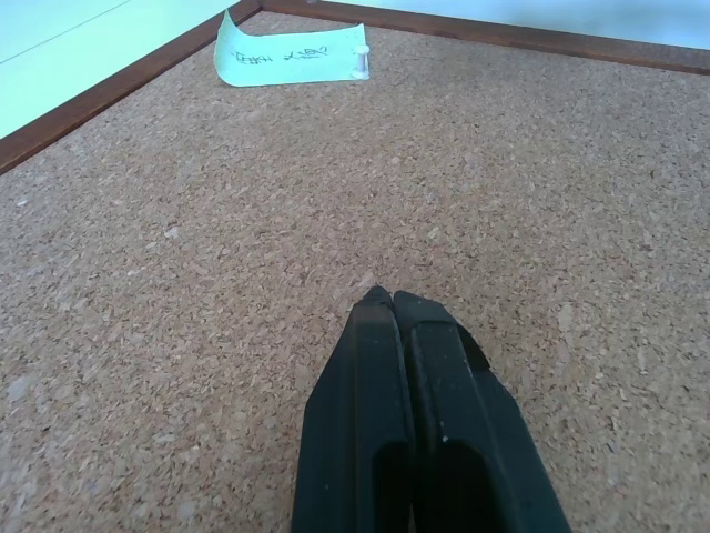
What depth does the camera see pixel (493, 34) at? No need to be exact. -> 21 cm
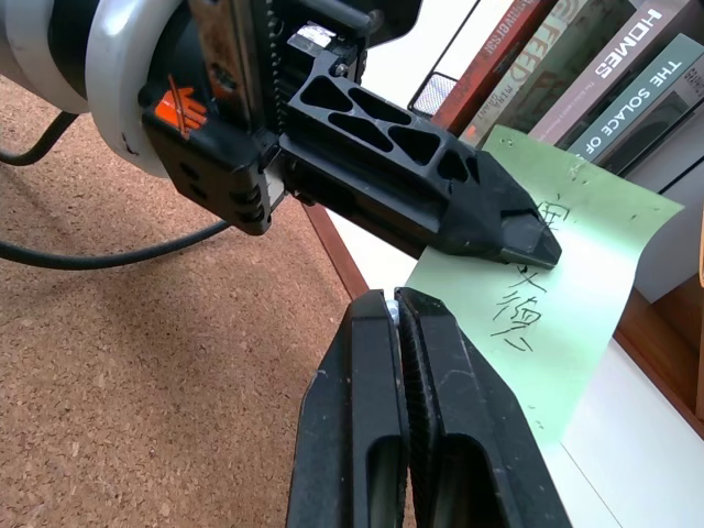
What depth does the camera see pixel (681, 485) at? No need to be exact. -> 32 cm
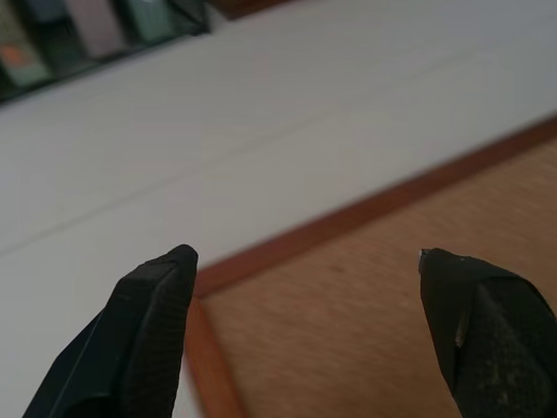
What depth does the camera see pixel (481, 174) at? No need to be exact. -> 24 cm
